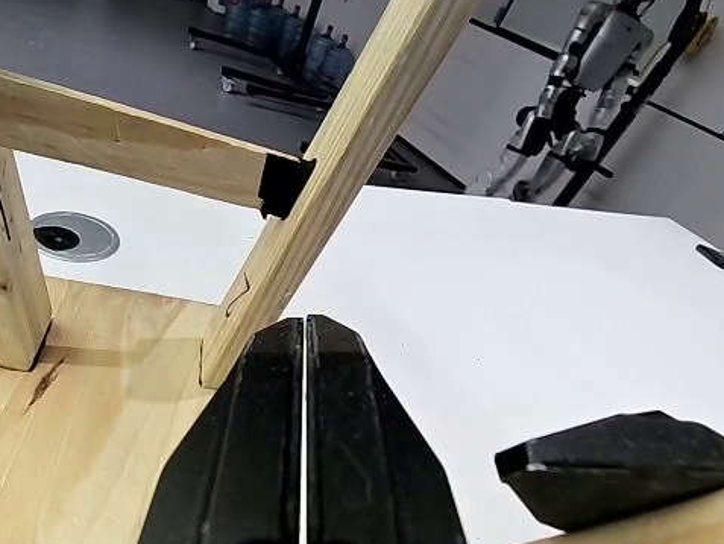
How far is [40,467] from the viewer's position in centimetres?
15.3

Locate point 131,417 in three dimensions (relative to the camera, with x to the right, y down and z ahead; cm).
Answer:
(-9.5, 6.0, 18.0)

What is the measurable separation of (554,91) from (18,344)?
2.048 m

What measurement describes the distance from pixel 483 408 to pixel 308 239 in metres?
0.221

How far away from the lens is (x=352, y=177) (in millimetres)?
180

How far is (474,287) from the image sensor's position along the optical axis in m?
0.492

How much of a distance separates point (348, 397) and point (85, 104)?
0.140 meters

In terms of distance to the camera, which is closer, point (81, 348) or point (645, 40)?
point (81, 348)

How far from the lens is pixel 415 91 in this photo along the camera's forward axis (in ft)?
0.558

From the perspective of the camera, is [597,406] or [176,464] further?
[597,406]

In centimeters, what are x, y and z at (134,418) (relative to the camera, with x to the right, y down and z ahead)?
(-9.4, 6.0, 17.9)

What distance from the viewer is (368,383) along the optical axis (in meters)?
0.076

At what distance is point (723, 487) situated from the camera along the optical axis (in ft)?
0.295

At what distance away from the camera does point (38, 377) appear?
0.196m

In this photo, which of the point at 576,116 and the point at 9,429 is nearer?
the point at 9,429

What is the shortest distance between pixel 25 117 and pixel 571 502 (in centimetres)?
18.8

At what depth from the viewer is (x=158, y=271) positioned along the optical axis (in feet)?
1.036

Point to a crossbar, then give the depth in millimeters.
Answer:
(119, 134), 156 millimeters
